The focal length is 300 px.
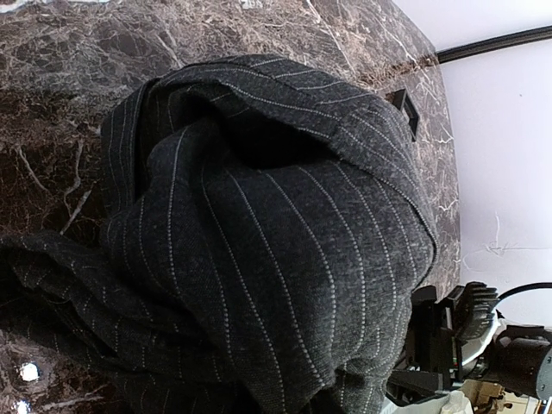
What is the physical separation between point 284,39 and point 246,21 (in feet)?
0.167

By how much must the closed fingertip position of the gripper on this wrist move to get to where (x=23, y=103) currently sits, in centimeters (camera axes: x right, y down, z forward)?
(-16.3, -11.9, 4.4)

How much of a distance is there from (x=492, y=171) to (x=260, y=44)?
2.523 ft

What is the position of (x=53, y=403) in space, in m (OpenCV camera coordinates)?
(-0.151, 0.137, 0.133)

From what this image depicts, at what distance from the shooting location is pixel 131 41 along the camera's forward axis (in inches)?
7.27

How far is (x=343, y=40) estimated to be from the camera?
36.8 centimetres

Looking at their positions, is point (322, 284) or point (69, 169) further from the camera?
point (69, 169)

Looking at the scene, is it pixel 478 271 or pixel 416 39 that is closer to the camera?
pixel 416 39

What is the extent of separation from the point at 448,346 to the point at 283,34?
362mm

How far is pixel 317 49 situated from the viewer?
32.8 centimetres

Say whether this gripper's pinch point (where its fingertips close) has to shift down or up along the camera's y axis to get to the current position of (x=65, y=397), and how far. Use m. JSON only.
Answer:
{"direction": "down", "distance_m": 0.078}

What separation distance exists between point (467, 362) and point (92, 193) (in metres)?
0.356

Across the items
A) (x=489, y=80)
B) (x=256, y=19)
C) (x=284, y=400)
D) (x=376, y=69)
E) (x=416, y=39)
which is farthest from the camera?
(x=489, y=80)

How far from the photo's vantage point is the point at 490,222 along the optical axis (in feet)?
2.270

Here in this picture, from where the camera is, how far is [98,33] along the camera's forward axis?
16.7 cm

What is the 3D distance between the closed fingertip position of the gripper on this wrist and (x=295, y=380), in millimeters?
28

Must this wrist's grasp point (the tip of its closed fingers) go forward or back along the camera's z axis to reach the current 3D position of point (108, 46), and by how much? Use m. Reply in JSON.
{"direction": "forward", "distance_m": 0.081}

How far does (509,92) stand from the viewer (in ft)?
2.032

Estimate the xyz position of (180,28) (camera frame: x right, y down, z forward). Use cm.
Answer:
(-7.7, -14.8, 21.2)

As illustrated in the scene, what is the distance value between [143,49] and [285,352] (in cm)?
22.4

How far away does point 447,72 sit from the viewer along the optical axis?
764 mm

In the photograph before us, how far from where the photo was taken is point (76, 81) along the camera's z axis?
0.159 m

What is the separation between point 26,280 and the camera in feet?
0.366

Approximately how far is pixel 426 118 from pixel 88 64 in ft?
2.032

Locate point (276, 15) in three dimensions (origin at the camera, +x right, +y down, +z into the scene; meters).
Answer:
(0.005, -0.212, 0.285)

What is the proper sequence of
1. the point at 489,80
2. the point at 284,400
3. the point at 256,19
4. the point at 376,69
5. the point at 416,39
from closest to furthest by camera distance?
the point at 284,400 < the point at 256,19 < the point at 376,69 < the point at 416,39 < the point at 489,80
